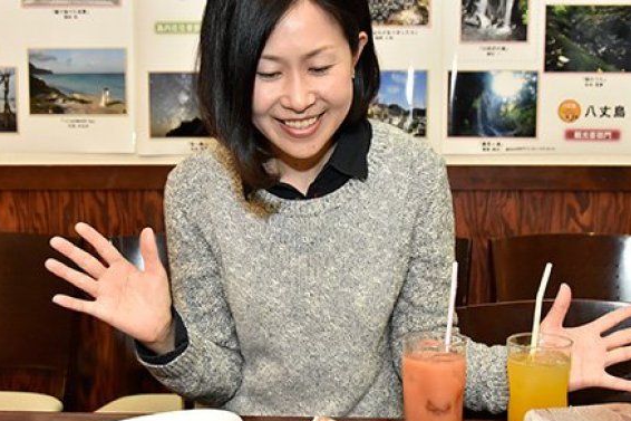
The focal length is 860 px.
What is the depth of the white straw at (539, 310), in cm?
132.7
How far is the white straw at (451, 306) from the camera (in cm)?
133.7
